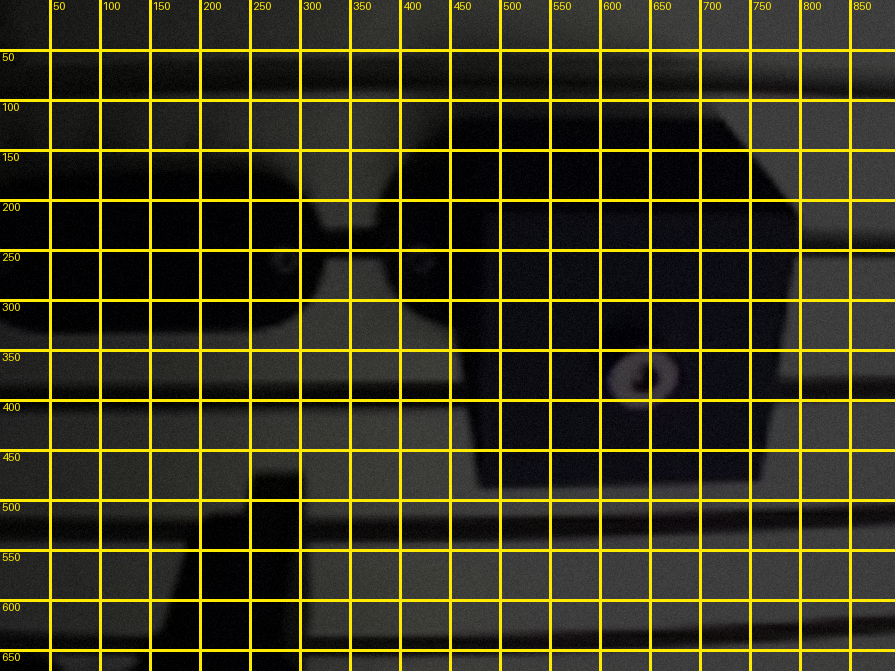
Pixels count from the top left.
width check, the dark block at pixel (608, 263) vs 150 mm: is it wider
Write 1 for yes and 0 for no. 0
